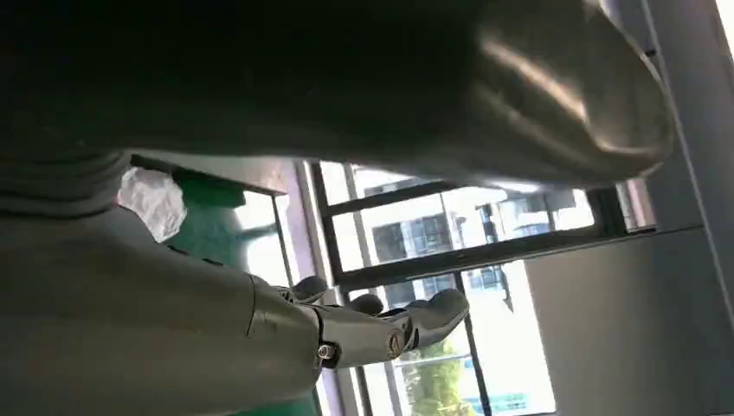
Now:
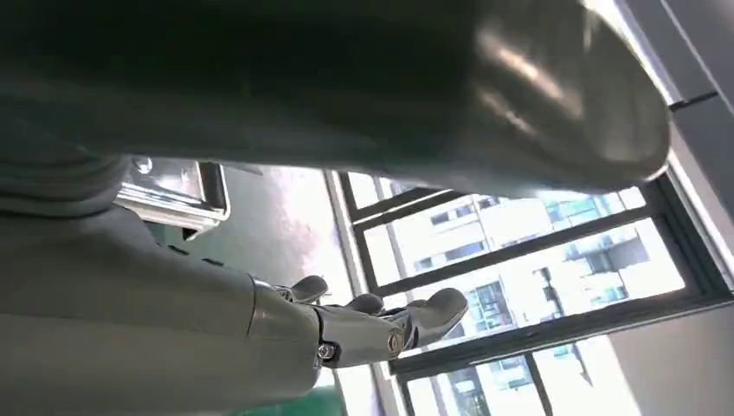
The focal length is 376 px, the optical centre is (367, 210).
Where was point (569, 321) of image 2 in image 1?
[497, 247]
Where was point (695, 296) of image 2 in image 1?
[600, 232]
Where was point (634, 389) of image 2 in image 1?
[538, 304]
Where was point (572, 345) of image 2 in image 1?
[496, 267]
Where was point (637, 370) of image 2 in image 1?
[543, 289]
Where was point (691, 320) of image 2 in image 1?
[592, 251]
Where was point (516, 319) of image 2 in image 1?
[453, 245]
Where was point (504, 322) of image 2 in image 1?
[441, 245]
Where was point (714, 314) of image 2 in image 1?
[610, 247]
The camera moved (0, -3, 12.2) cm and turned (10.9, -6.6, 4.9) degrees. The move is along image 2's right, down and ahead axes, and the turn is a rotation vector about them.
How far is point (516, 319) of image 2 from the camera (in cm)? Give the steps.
Match in image 1: (453, 245)
Lens distortion: small
Without the rotation = (453, 245) rotated by (-10.9, 6.6, -4.9) degrees = (510, 312)
Parallax in y = 312 − 319 = -7 px, too small to triangulate
Depth ≈ 224.8 cm
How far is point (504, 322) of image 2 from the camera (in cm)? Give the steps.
Match in image 1: (441, 245)
Lens distortion: small
Without the rotation = (441, 245) rotated by (-10.9, 6.6, -4.9) degrees = (497, 313)
Parallax in y = 313 − 322 = -9 px, too small to triangulate
Depth ≈ 227.4 cm
